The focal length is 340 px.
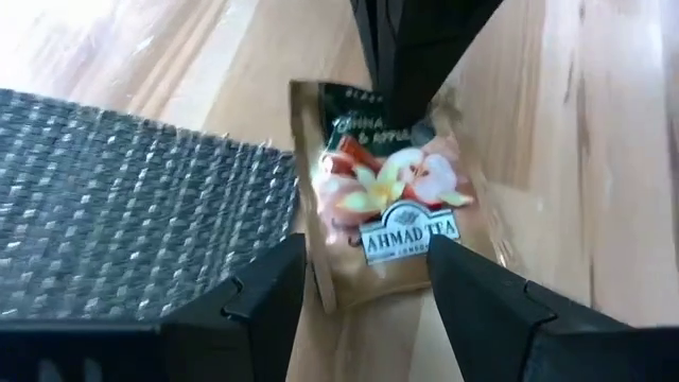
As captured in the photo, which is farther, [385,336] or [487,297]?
[385,336]

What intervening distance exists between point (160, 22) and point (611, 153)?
0.536ft

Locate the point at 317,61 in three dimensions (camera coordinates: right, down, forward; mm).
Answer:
(-8, -46, 119)

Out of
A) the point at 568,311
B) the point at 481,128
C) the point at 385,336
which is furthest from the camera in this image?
the point at 481,128

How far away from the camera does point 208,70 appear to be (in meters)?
0.115

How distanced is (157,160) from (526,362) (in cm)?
10.8

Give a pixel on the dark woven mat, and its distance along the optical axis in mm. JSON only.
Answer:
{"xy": [126, 202], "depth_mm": 101}

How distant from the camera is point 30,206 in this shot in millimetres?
98

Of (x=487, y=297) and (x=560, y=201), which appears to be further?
(x=560, y=201)

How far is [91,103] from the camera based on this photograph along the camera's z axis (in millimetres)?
108

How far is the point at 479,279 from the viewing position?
7.6 centimetres

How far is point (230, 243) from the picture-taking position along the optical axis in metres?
0.100

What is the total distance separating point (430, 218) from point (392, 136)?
0.097 ft

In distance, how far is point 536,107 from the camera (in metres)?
0.121

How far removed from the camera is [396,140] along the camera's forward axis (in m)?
0.113

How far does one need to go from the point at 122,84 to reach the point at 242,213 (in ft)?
0.196

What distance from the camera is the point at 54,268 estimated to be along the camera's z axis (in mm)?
94

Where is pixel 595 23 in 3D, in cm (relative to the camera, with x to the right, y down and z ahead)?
(10.0, -6.7, 13.4)
